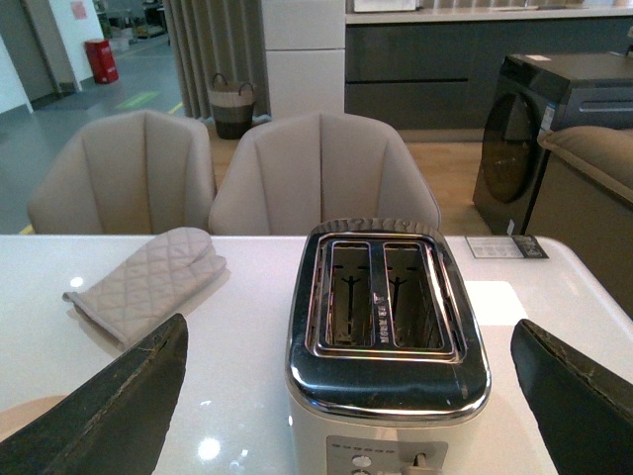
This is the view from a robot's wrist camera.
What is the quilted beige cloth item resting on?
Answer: It is resting on the white table.
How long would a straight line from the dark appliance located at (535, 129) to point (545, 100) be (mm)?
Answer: 122 millimetres
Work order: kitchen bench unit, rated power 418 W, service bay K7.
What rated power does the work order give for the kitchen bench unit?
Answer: The work order gives a rated power of 418 W.
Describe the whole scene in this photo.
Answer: A white table fills the foreground, with kitchen items on it and two dark gripper fingers reaching in from the sides. Padded beige chairs stand behind the table. Further back are cabinets, a curtain and a black front-loading machine.
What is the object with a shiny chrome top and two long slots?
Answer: It is a toaster.
